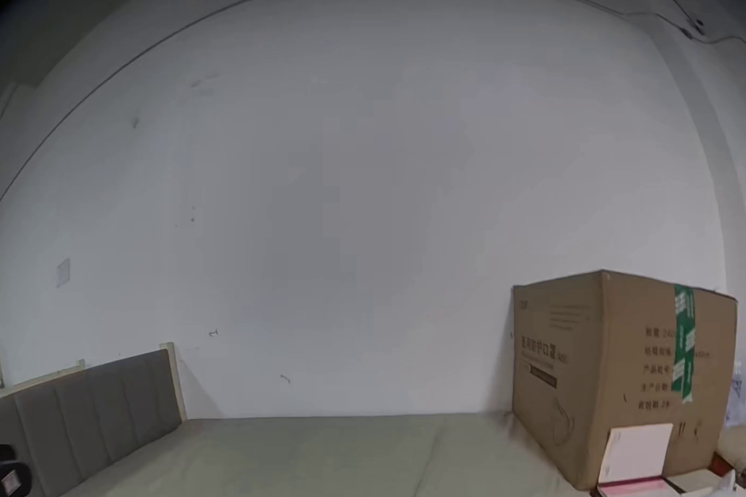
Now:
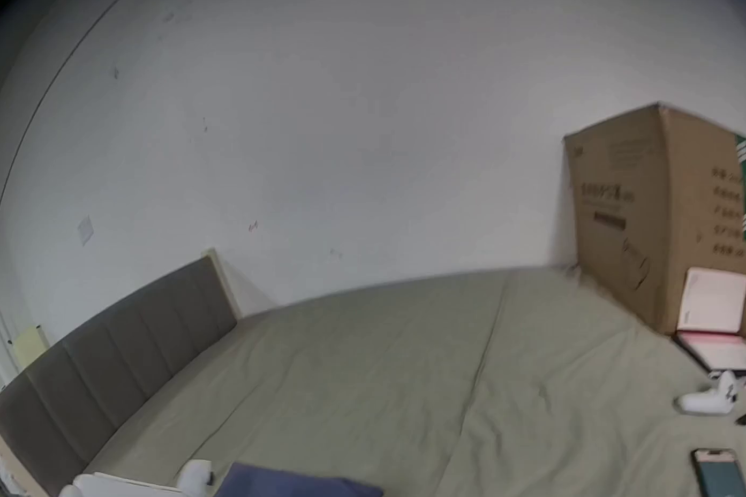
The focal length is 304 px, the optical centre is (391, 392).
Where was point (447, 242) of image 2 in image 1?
[390, 384]
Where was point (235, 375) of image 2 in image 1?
[171, 487]
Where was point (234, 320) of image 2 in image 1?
[179, 421]
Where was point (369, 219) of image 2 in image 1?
[320, 351]
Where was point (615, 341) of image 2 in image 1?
out of view
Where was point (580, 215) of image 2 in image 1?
[518, 365]
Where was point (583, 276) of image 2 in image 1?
[514, 425]
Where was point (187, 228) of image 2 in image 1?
[152, 313]
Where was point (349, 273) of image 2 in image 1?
[295, 399]
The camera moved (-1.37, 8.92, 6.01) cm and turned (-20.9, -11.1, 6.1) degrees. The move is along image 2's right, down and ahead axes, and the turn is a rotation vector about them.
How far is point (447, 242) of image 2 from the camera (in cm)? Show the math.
Same point in image 1: (390, 384)
Lens distortion: too large to triangulate
Depth by eye ≈ 102.6 cm
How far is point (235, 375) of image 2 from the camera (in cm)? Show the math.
Same point in image 1: (171, 487)
Lens distortion: too large to triangulate
Depth by eye ≈ 76.5 cm
